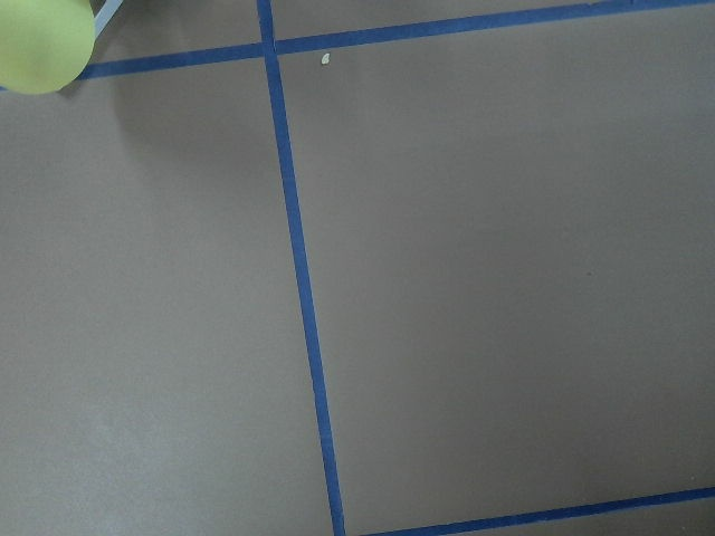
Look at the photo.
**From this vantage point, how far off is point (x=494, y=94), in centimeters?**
38.5

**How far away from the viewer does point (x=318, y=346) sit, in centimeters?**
41.2

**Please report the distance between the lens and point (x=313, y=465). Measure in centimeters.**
42.8

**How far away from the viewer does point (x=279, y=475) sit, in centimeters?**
42.9

